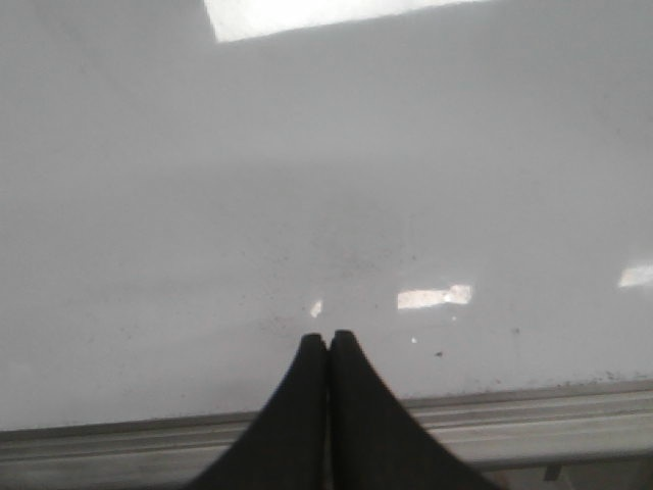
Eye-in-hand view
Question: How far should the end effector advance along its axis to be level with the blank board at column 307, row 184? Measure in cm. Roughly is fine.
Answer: 5

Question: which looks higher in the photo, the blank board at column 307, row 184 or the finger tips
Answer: the blank board at column 307, row 184

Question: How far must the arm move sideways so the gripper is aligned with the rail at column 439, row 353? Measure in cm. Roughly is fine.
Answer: right: 3

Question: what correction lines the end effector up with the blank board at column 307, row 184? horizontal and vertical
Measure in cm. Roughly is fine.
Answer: left: 1; up: 3

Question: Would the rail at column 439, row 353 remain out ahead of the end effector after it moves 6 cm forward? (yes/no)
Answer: no

